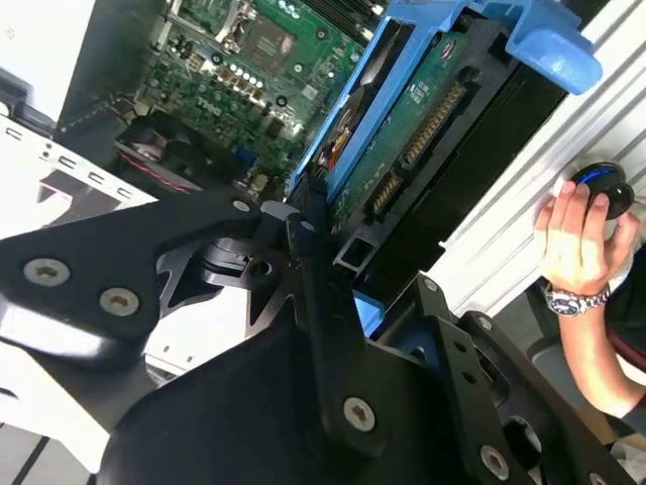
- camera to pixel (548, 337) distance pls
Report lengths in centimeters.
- 69 cm
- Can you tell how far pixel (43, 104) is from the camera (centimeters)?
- 28 cm
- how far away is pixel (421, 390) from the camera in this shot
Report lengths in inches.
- 3 in
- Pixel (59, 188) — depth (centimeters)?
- 44 cm
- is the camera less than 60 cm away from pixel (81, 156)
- yes
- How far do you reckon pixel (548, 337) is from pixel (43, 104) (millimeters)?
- 769 mm
